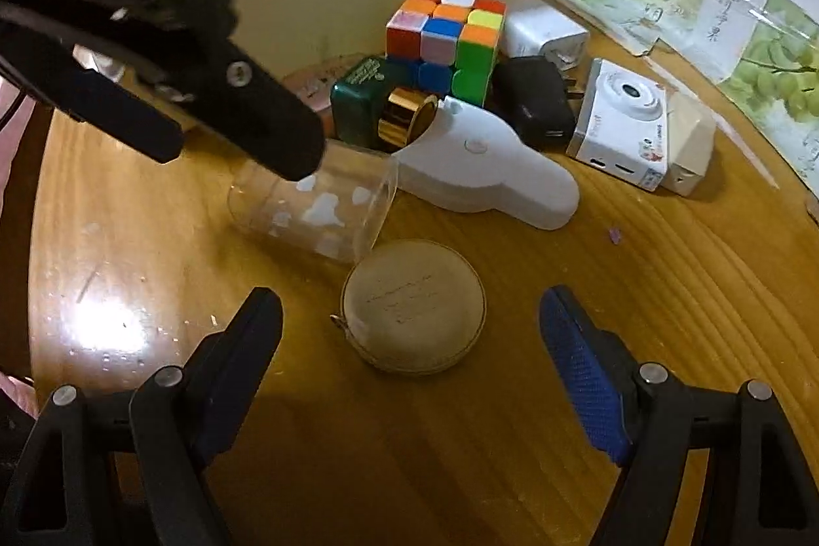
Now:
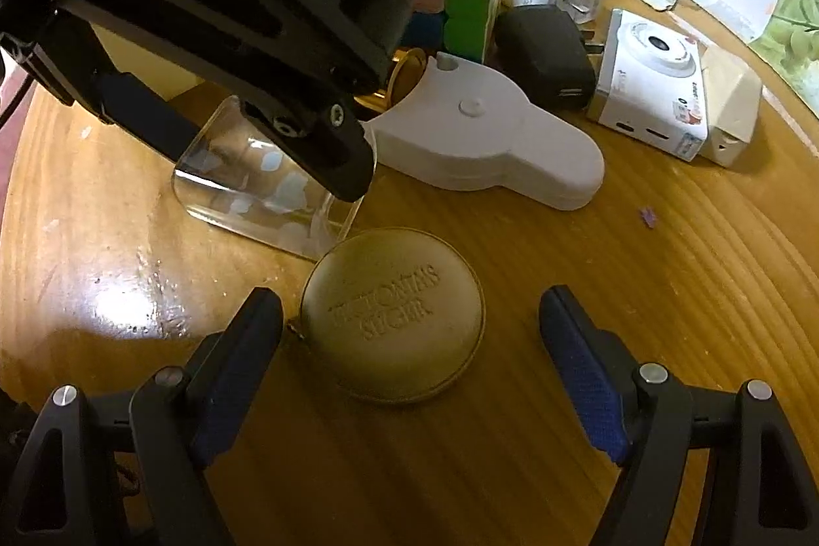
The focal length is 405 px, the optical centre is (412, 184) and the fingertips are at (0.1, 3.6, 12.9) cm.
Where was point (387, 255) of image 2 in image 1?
[409, 261]
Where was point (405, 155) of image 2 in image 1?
[420, 182]
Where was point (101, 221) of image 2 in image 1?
[144, 226]
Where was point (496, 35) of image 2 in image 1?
[493, 83]
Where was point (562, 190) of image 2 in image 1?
[545, 213]
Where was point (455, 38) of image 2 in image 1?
[461, 86]
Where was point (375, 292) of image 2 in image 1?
[403, 288]
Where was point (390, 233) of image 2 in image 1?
[410, 244]
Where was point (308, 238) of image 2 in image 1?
[346, 246]
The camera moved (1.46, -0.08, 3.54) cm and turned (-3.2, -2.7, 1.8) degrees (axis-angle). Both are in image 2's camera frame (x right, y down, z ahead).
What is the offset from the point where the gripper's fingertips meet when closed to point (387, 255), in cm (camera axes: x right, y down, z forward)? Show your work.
Match in image 1: (409, 261)
Lens distortion: small
With the camera's turn undone = (409, 261) rotated by (3.2, 2.7, -1.8) degrees = (430, 238)
Disparity in x = 430 - 387 = 43 px
Pixels from centre = 430 - 412 = 18 px
Depth = (focal length × move right - pixels from centre × move ahead) / disparity = (405 × 1.46 - 18 × 3.54) / 43 = (591.3 - 63.72) / 43 = 527.58 / 43 = 12.3 cm
Right of the camera = (x - centre x) × depth / focal length = (387 - 412) × 12.3 / 405 = -0.8 cm
Down from the camera = (y - centre y) × depth / focal length = (255 - 184) × 12.3 / 405 = 2.2 cm
From the fingertips = (right, down, depth) - fingertips = (-0.8, 2.2, 12.3) - (0.1, 3.6, 12.9) = (-0.9, -1.4, -0.6) cm
Would the fingertips close on that exact spot? maybe
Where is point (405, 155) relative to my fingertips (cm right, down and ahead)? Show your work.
Match in image 1: (420, 182)
Lens distortion: small
With the camera's turn undone = (420, 182) rotated by (3.2, 2.7, -1.8) degrees = (439, 159)
Disparity in x = 439 - 405 = 34 px
Pixels from centre = 439 - 412 = 27 px
Depth = (focal length × move right - pixels from centre × move ahead) / disparity = (405 × 1.46 - 27 × 3.54) / 34 = (591.3 - 95.58) / 34 = 495.72 / 34 = 14.6 cm
Right of the camera = (x - centre x) × depth / focal length = (405 - 412) × 14.6 / 405 = -0.3 cm
Down from the camera = (y - centre y) × depth / focal length = (155 - 184) × 14.6 / 405 = -1.0 cm
From the fingertips = (right, down, depth) - fingertips = (-0.3, -1.0, 14.6) - (0.1, 3.6, 12.9) = (-0.4, -4.6, 1.7) cm
Would the fingertips close on that exact spot? no
